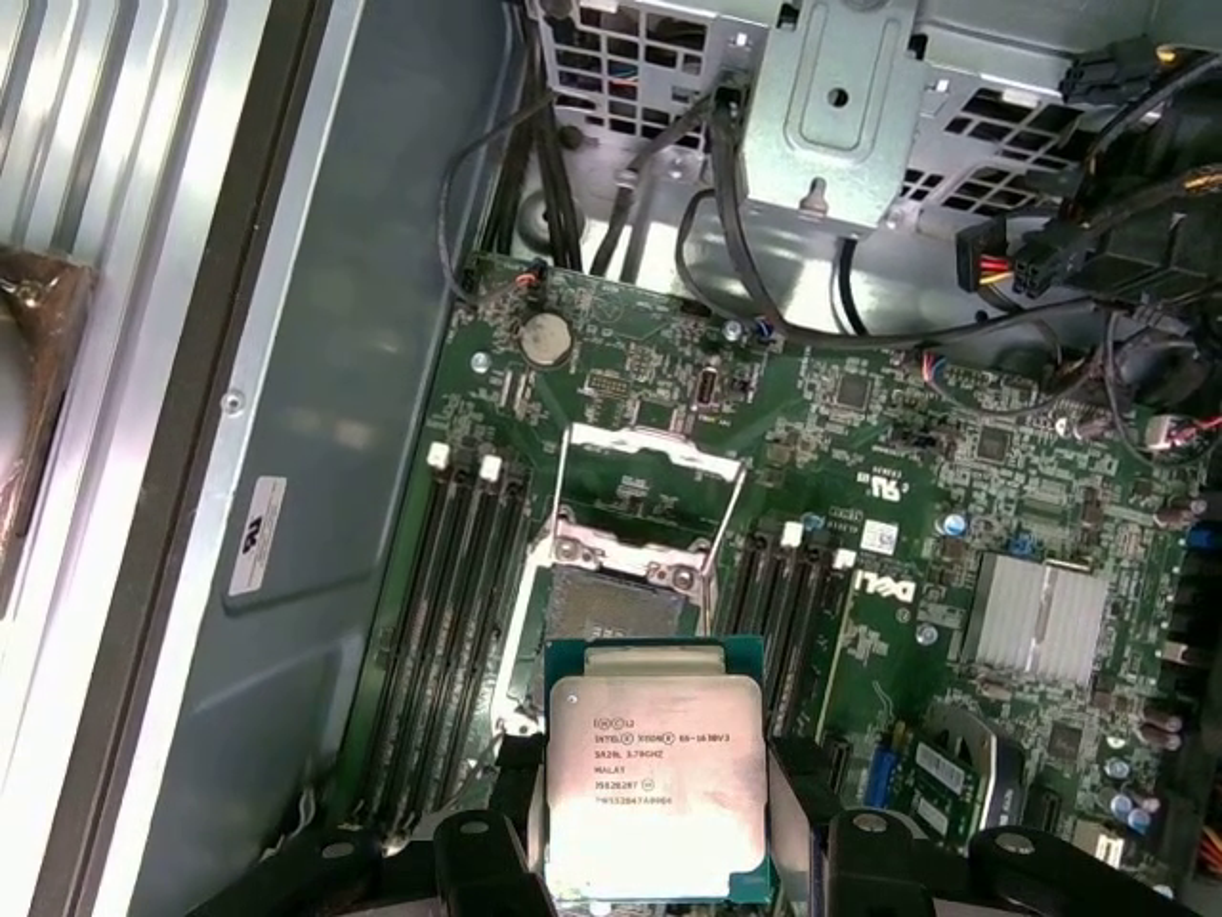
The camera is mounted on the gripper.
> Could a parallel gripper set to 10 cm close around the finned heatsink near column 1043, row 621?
Yep
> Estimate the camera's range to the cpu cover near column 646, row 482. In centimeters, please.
29.8 cm
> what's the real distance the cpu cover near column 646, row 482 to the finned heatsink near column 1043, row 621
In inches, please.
6.2 in
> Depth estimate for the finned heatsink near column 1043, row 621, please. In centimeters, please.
28.0 cm
